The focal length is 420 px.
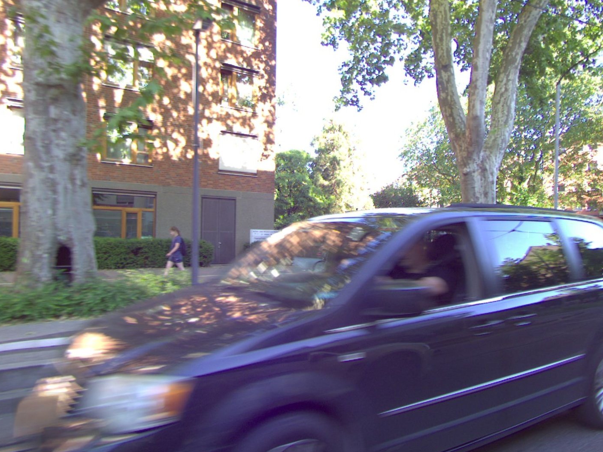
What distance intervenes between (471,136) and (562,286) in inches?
354

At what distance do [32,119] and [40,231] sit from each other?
63.3 inches

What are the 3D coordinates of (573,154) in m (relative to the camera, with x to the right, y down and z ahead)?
(34.68, -8.78, 55.27)

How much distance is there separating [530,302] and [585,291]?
80cm

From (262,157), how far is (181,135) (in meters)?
4.10

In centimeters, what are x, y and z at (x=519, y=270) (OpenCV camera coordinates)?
(153, 30, 302)

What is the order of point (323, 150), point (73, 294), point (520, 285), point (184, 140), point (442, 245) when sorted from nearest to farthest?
point (442, 245), point (520, 285), point (73, 294), point (184, 140), point (323, 150)

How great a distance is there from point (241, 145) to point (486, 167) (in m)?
11.8

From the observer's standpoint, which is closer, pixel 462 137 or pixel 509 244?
pixel 509 244

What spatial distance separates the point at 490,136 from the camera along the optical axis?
12184 mm

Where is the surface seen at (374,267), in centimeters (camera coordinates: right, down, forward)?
(72, 40, 420)

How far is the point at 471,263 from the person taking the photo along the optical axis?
3.20 meters

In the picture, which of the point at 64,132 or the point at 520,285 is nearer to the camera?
the point at 520,285

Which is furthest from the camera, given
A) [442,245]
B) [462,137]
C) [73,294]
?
[462,137]

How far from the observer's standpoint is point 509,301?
2.85 meters

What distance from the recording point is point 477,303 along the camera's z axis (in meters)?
3.12

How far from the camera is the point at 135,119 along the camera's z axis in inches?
244

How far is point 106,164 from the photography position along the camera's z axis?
1702 centimetres

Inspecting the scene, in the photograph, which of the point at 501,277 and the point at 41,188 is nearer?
the point at 501,277

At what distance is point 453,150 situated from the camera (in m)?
12.1

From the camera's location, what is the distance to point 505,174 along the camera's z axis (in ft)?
179

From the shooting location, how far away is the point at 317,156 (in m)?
46.3

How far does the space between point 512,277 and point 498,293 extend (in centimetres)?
23
